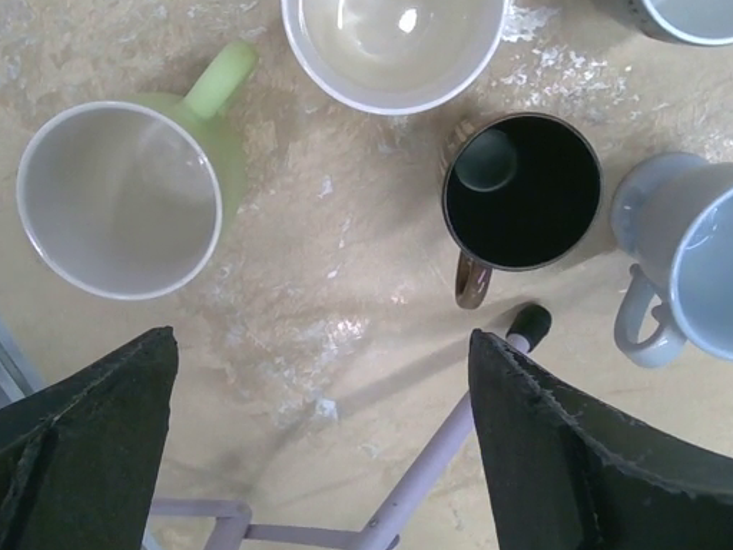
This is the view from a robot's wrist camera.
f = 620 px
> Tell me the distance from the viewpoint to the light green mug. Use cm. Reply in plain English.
33 cm.
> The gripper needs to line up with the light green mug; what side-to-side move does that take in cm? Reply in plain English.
My estimate is 11 cm to the left.
